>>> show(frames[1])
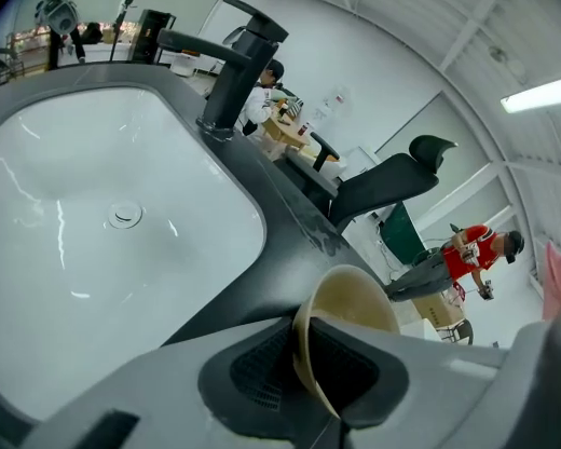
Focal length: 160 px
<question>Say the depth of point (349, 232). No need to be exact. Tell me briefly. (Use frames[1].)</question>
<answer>Relative to the camera, point (349, 232) sits at a depth of 2.0 m.</answer>
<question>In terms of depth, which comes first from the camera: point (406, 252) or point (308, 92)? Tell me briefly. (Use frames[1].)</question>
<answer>Of point (406, 252) and point (308, 92), nearest the camera position is point (406, 252).</answer>
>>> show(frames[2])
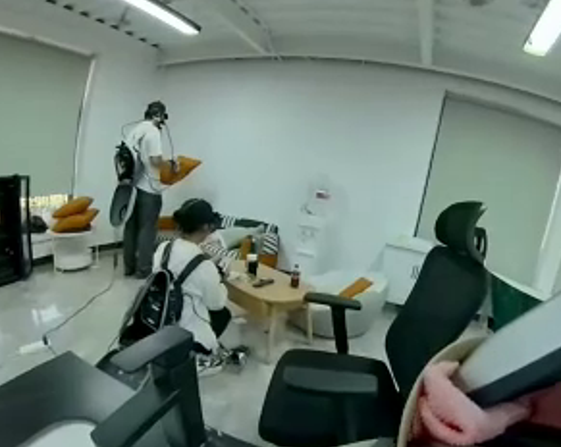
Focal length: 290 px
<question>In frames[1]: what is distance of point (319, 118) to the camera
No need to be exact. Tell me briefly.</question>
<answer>In camera coordinates, point (319, 118) has a depth of 2.5 m.</answer>
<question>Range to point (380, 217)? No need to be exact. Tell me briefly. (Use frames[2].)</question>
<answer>Point (380, 217) sits 3.2 m from the camera.</answer>
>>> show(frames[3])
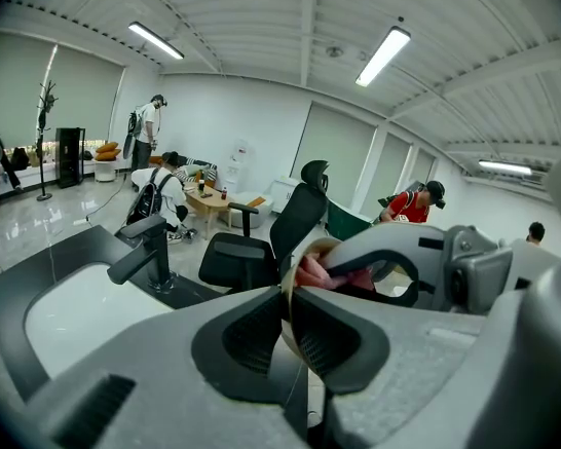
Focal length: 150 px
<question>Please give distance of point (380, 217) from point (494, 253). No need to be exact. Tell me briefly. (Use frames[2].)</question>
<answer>The distance from point (380, 217) to point (494, 253) is 1.4 m.</answer>
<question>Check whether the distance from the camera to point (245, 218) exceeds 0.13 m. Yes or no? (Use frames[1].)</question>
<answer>yes</answer>
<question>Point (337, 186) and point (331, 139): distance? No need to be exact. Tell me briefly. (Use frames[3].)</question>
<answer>The distance of point (337, 186) from point (331, 139) is about 1.0 m.</answer>
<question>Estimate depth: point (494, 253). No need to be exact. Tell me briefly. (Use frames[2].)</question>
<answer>The z-distance from the camera to point (494, 253) is 2.7 m.</answer>
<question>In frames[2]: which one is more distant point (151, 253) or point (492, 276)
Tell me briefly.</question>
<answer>Of point (151, 253) and point (492, 276), the one with the larger depth is point (151, 253).</answer>
